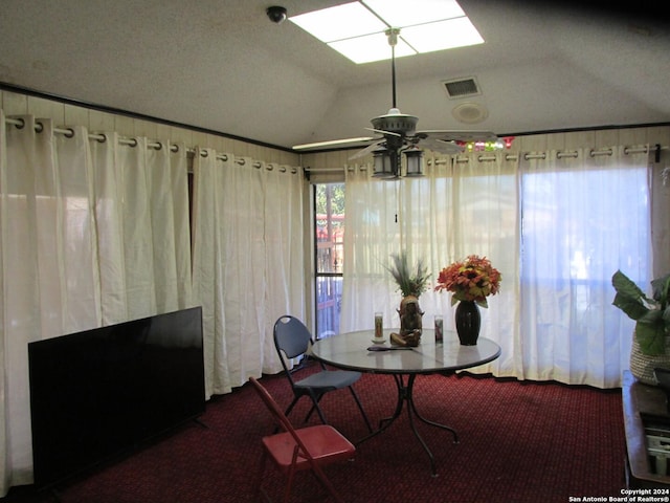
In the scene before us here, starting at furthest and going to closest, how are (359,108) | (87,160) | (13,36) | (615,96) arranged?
(359,108), (615,96), (87,160), (13,36)

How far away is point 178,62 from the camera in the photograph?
3184 mm

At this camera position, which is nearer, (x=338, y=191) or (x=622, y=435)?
(x=622, y=435)

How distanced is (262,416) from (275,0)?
288 centimetres

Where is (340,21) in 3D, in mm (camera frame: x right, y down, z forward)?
(34, -1371, 2963)

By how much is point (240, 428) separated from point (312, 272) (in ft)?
7.12

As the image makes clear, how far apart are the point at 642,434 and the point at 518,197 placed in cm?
253

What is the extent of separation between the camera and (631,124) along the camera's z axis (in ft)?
13.4

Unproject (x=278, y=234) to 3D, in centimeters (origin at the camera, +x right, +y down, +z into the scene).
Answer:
(-55, -17, 487)

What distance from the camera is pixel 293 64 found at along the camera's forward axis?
3.71 m

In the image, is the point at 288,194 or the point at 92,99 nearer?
the point at 92,99

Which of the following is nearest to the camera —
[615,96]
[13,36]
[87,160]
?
[13,36]

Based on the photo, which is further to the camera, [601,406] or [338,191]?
[338,191]

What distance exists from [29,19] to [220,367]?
2.76m

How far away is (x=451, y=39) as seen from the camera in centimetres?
324

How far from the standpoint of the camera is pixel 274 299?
484 cm

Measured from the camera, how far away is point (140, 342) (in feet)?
10.3

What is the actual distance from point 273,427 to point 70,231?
1920 mm

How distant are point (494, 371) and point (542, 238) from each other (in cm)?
130

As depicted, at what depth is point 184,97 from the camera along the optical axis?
358 centimetres

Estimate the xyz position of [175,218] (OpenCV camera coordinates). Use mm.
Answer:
(-1215, -251, 3779)

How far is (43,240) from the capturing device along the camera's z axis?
9.39 feet

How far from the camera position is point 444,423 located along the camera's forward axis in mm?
3611
